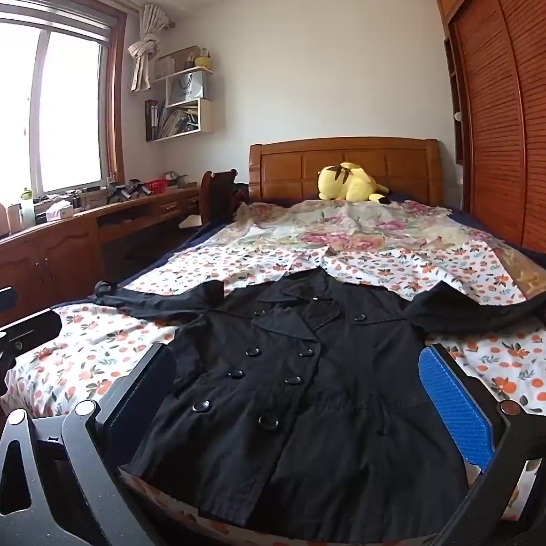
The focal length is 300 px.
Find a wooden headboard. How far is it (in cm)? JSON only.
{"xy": [284, 170], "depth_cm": 204.0}
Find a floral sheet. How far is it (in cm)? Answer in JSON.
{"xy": [350, 234], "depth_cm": 125.2}
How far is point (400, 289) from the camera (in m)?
0.712
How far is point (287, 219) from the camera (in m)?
1.624
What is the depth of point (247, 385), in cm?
37.5
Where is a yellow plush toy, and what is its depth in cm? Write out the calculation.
Position in the image: (345, 181)
Edge pixels: (318, 181), (375, 182)
Size in the image = √((375 − 318)² + (182 − 181)²) = 57 px
Actual size ≈ 35.9 cm
Depth = focal length × actual size / size in the image = 300 × 35.9 / 57 = 188.9 cm
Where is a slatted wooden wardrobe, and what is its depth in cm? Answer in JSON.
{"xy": [525, 100], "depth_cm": 76.4}
